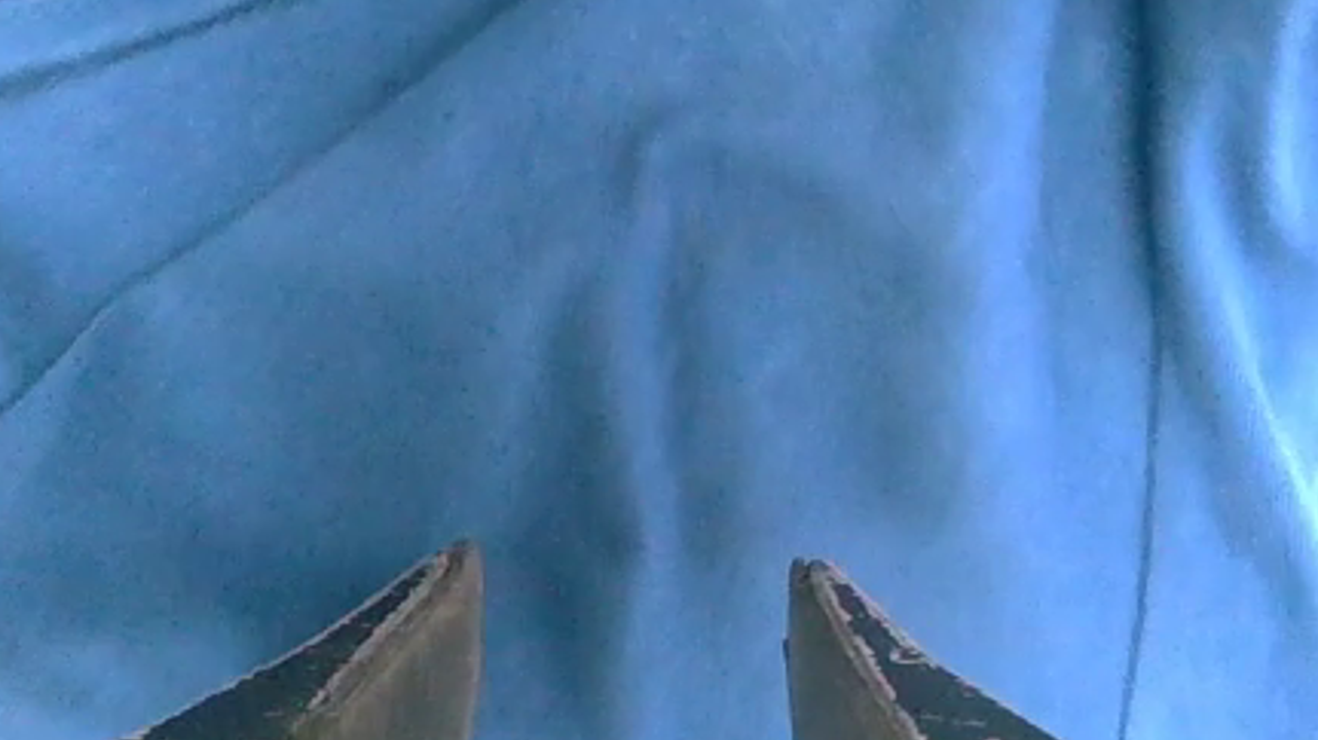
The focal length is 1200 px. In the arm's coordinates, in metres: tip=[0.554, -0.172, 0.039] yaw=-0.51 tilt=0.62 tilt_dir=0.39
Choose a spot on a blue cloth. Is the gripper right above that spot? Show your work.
Blue cloth: pixel (659, 148)
Going straight down, the gripper lands at: (586, 525)
Error right in the picture ≈ 0.012 m
Error up in the picture ≈ 0.049 m
Picture right, in the arm's axes = (cos(yaw), sin(yaw)) = (cos(-0.51), sin(-0.51)) = (0.873, -0.488)
Picture up, in the arm's axes = (-sin(yaw), cos(yaw)) = (0.488, 0.873)
Move = error right × picture right + error up × picture up = 0.012 × (0.873, -0.488) + 0.049 × (0.488, 0.873) = (0.034, 0.037) m
New position = tip + move = (0.554, -0.172) + (0.034, 0.037) = (0.588, -0.135) m
Length of the move = √(0.034² + 0.037²) = 0.050 m
Lined up (within 0.02 m)? 0.050 ≥ 0.02, so no
